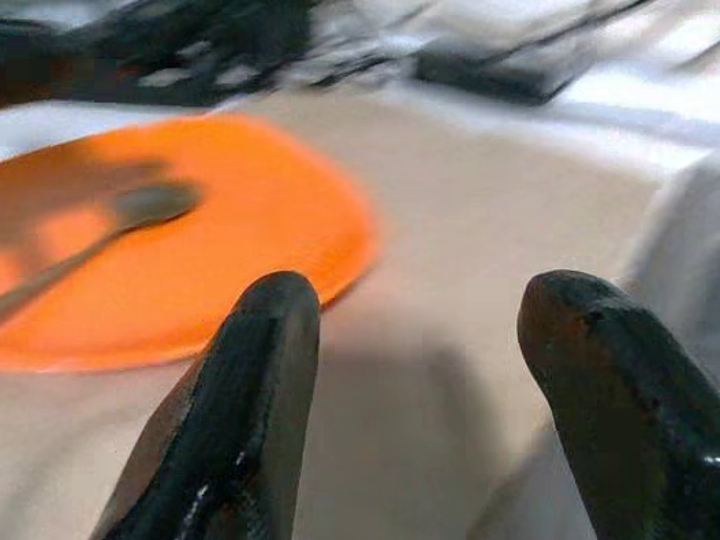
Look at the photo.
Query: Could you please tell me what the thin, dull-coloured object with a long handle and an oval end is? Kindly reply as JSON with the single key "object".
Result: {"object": "spoon"}
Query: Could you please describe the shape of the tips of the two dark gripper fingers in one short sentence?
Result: The tips of the gripper fingers are rounded.
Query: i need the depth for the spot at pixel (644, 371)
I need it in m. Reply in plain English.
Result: 0.064 m.
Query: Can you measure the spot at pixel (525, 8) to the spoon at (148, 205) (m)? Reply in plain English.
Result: Approximately 0.392 m.
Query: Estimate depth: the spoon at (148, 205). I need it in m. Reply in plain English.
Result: I'd estimate 0.294 m.
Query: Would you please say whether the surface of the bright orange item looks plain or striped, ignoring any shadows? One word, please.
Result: Plain
